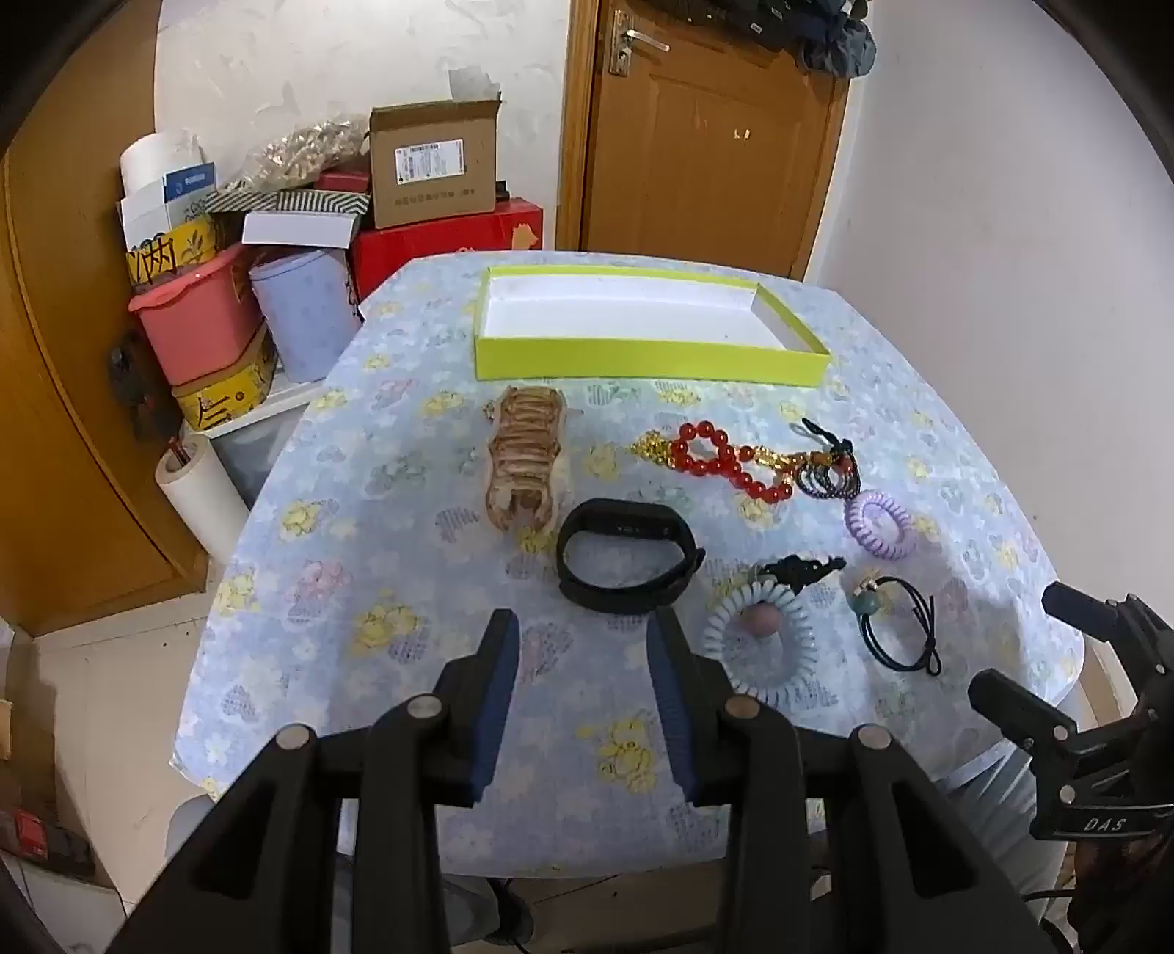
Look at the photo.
Query: From this vantage point, how far off is the paper roll at (x=197, y=488)? Round it.
Result: approx. 59 centimeters
Query: Between the lime-green box and the black wristband at (x=609, y=518), which is further from where the shot was taken?
Result: the lime-green box
Query: The black wristband at (x=609, y=518) — how wide is it in reality? Round it.
Result: approx. 7 centimeters
